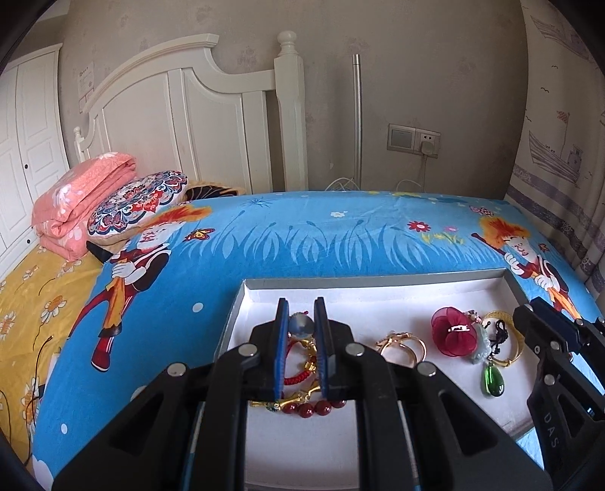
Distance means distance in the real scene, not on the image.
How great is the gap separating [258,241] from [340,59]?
0.624m

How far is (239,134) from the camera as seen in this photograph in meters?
0.697

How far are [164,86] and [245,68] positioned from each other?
344mm

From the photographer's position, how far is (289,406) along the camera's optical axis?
5.13 inches

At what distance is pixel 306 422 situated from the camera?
0.420 ft

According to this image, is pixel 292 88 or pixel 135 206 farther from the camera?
pixel 292 88

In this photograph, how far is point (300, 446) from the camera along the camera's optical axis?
0.372 feet

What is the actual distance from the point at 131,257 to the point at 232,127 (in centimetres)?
58.6

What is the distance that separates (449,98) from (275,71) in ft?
1.746

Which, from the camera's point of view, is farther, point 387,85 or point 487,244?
point 387,85

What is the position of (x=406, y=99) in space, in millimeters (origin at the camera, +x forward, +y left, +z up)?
(547, -317, 450)

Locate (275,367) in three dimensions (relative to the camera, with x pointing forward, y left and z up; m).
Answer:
(0.070, 0.009, -0.040)

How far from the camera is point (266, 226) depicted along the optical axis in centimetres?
33.1

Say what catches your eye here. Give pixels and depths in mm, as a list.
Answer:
- bed (303, 234): 315 mm

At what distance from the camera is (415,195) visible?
40.9cm

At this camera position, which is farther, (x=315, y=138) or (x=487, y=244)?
(x=315, y=138)

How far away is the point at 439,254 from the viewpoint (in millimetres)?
266

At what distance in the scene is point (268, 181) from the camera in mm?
780
